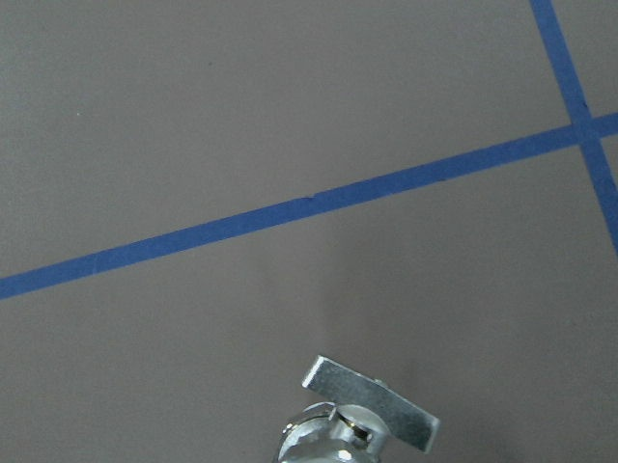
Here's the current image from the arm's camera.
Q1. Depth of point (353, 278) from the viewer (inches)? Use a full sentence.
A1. The camera sees point (353, 278) at a depth of 8.4 inches.

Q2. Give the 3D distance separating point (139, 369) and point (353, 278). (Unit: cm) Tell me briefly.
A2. Straight-line distance, point (139, 369) to point (353, 278): 11.2 centimetres.

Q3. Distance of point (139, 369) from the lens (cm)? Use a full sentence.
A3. The range from the camera to point (139, 369) is 21.5 centimetres.

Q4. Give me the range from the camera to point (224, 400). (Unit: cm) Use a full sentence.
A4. Measured from the camera, point (224, 400) is 21.1 centimetres away.

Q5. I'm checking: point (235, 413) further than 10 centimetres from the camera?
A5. Yes

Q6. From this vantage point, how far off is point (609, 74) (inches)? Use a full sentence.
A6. Point (609, 74) lies at roughly 8.4 inches from the camera.

